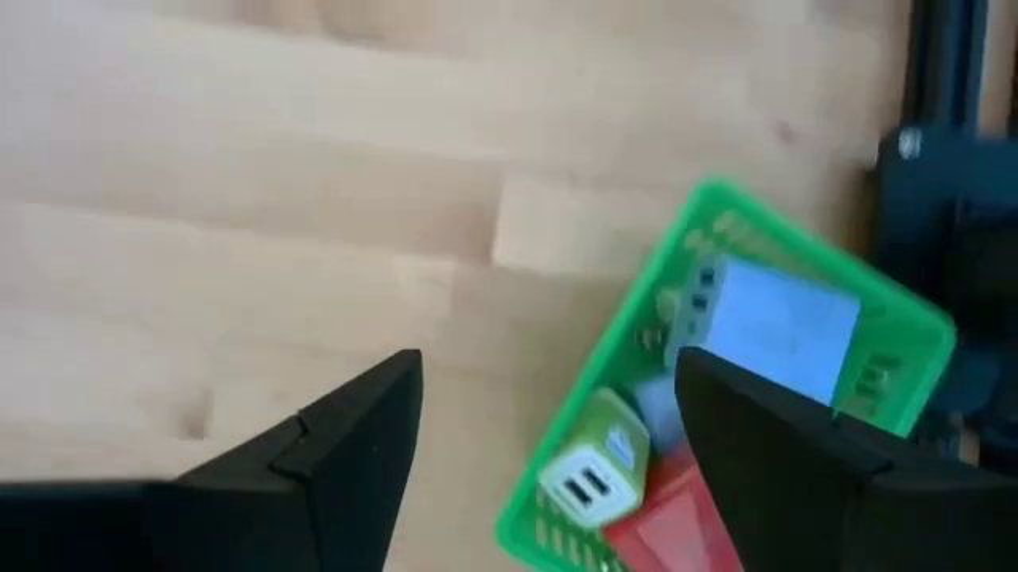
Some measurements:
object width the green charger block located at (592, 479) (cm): 3.2
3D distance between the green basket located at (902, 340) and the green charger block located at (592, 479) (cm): 13.4
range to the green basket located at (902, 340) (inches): 7.9
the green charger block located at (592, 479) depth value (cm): 18.4
